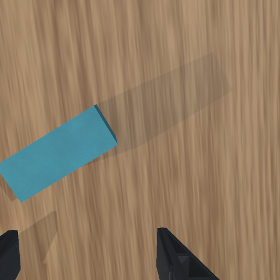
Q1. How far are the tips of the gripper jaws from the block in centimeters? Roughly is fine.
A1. 12

